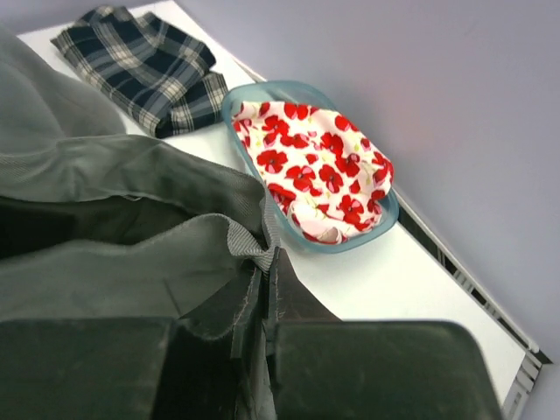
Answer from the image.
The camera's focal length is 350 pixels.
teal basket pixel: (229,109)
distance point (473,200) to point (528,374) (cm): 34.3
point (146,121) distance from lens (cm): 61.4
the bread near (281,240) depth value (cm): No bread in view
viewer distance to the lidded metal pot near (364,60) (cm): No lidded metal pot visible
